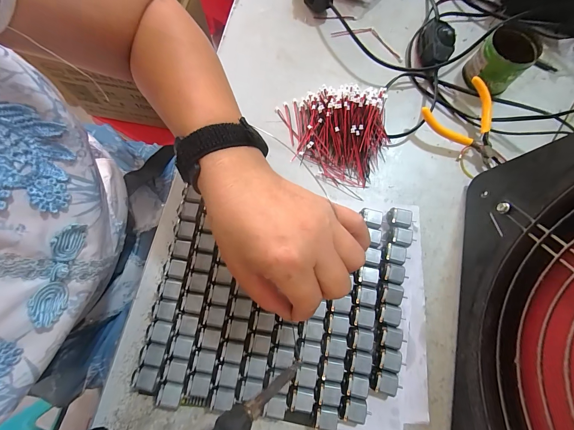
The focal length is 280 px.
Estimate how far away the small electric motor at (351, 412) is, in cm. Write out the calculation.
Opposite edges: (339, 407), (367, 413)
Actual size: about 2.5 cm
Apparent size = sqrt((367 - 339)^2 + (413 - 407)^2) = 29 px
Distance from the camera = focal length * actual size / apparent size = 280 * 2.5 / 29 = 24.1 cm
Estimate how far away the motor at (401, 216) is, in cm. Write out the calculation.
Opposite edges: (386, 217), (412, 217)
Actual size: about 2.8 cm
Apparent size = 412 - 386 = 26 px
Distance from the camera = focal length * actual size / apparent size = 280 * 2.8 / 26 = 30.2 cm
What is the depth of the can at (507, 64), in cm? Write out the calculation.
Opposite edges: (469, 87), (532, 31)
Actual size: about 10.0 cm
Apparent size = sqrt((532 - 469)^2 + (87 - 31)^2) = 84 px
Distance from the camera = focal length * actual size / apparent size = 280 * 10.0 / 84 = 33.3 cm
